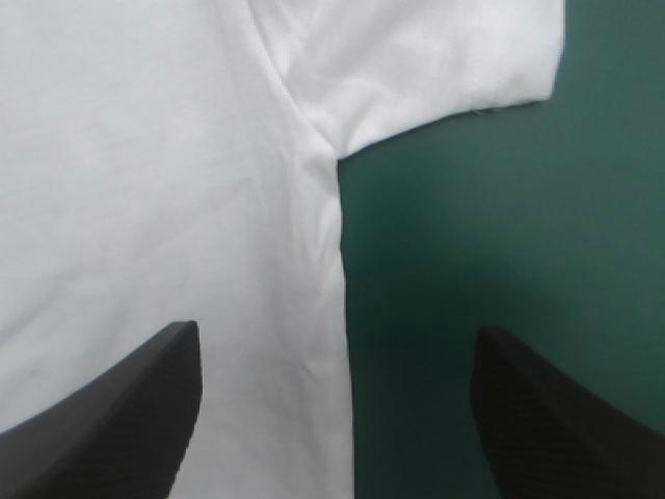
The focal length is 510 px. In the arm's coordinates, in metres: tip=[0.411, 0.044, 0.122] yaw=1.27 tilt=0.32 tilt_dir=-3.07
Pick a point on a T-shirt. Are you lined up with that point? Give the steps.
T-shirt: at (177, 132)
Where the gripper would land: (349, 322)
Gap right in the image ~ -0.054 m
Gap up in the image ~ 0.058 m
Image right, in the arm's axes = (cos(yaw), sin(yaw)) = (cos(1.27), sin(1.27)) = (0.296, 0.955)
Image up, in the arm's axes = (-sin(yaw), cos(yaw)) = (-0.955, 0.296)
Move = gap right * image right + gap up * image up = -0.054 * (0.296, 0.955) + 0.058 * (-0.955, 0.296) = (-0.071, -0.034) m
Goal = tip + move = (0.411, 0.044) + (-0.071, -0.034) = (0.340, 0.010) m
Length of the move = sqrt((-0.071)**2 + (-0.034)**2) = 0.079 m
Lined up (within 0.02 m)? 0.079 >= 0.02, so no
